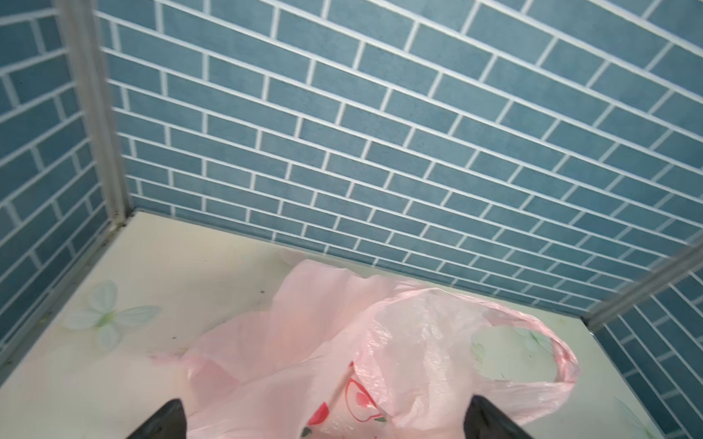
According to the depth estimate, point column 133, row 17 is 398 millimeters from the camera.
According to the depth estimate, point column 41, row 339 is 331 millimeters from the camera.
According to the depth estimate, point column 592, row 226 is 685 millimeters from the camera.
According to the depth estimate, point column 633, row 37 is 473 millimeters from the camera.
